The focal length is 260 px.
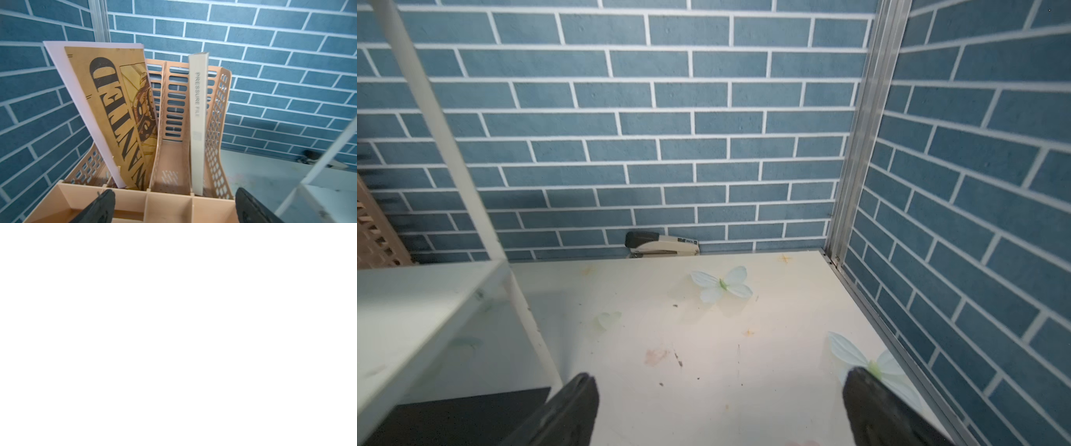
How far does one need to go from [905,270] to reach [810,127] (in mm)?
267

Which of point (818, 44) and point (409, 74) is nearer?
point (409, 74)

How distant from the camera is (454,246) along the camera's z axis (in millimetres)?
527

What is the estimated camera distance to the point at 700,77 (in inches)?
16.83

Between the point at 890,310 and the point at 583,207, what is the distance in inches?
22.90

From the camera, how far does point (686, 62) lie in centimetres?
41.8

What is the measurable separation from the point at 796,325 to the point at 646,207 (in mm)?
334

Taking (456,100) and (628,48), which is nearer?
(628,48)

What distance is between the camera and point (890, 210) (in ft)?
1.44

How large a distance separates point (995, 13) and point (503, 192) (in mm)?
751

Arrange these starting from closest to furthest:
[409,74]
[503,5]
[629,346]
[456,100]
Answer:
[409,74] < [629,346] < [503,5] < [456,100]

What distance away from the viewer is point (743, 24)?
0.40m

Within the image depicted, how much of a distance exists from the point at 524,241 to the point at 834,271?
62.2 centimetres

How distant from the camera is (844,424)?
0.877 feet

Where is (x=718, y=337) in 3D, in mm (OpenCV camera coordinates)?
(5, 146, 358)

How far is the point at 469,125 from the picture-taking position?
0.45 metres

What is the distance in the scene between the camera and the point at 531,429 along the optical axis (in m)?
0.07

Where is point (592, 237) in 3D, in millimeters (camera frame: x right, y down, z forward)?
(-253, 30, 546)

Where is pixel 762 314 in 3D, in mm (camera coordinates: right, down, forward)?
(73, 128, 392)

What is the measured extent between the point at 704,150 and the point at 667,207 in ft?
0.42

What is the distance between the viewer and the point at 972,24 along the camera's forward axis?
0.31m

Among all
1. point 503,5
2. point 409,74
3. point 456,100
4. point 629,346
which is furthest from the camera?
point 456,100

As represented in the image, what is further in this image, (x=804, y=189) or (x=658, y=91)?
(x=804, y=189)
